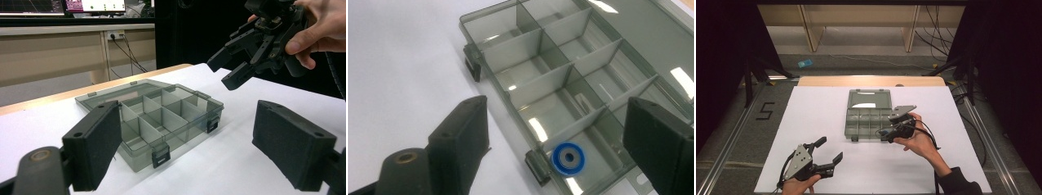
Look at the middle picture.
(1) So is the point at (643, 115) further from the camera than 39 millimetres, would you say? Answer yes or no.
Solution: yes
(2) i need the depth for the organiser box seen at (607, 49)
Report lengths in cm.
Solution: 21.4 centimetres
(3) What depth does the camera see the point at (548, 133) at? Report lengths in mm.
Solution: 211 millimetres
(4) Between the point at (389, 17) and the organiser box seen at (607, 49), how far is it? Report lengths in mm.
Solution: 252 millimetres
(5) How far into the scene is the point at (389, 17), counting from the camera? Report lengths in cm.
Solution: 27.5 centimetres
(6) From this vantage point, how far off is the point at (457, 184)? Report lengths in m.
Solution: 0.071 metres
